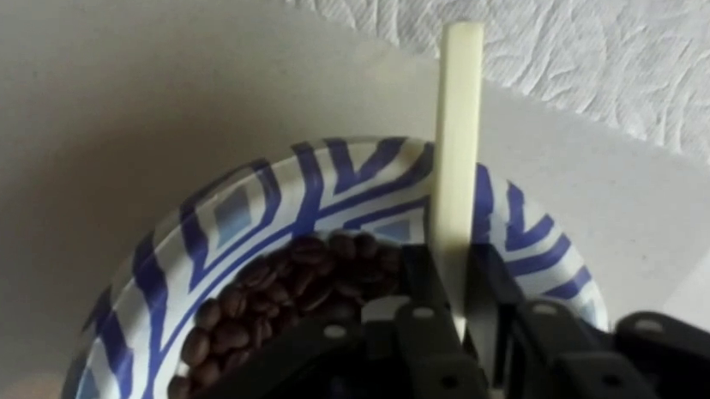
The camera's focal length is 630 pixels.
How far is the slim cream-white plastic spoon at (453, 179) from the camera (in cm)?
15.0
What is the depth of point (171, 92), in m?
0.175
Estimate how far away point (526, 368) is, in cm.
12.2
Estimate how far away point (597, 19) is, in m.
0.200
